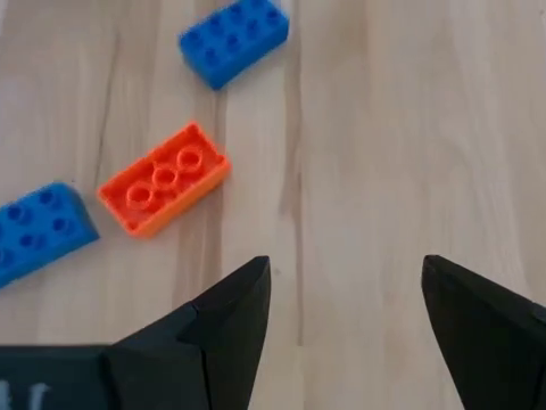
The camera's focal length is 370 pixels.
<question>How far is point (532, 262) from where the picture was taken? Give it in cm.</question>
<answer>It's 21.6 centimeters away.</answer>
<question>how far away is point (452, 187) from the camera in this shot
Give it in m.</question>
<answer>0.227 meters or so.</answer>
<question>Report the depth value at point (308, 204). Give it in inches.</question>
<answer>8.8 inches or so.</answer>
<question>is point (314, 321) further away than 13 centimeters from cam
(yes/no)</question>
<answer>yes</answer>
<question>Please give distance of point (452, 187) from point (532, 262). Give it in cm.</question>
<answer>About 6.9 centimeters apart.</answer>
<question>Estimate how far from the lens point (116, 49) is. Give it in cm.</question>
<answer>Approximately 24.6 centimeters.</answer>
